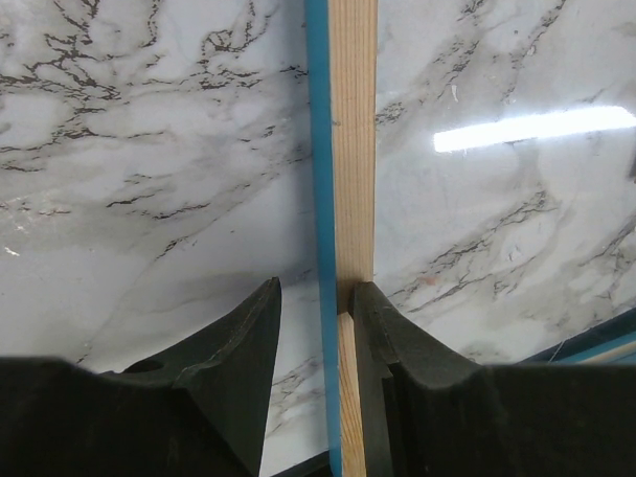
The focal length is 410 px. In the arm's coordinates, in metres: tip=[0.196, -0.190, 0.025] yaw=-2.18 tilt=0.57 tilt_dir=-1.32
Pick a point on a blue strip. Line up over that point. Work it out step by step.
Blue strip: pixel (319, 99)
Spot straight below the gripper: (306, 271)
Gap right in the image ≈ 0.004 m
Gap up in the image ≈ 0.066 m
Image right, in the arm's axes = (cos(yaw), sin(yaw)) = (cos(-2.18), sin(-2.18)) = (-0.572, -0.820)
Image up, in the arm's axes = (-sin(yaw), cos(yaw)) = (0.820, -0.572)
Move = gap right · image right + gap up · image up = 0.004 · (-0.572, -0.820) + 0.066 · (0.820, -0.572) = (0.052, -0.041) m
Goal = tip + move = (0.196, -0.190) + (0.052, -0.041) = (0.248, -0.231) m
Distance to move = √(0.052² + (-0.041)²) = 0.066 m
Lined up before moving (within 0.02 m)? 0.066 ≥ 0.02, so no
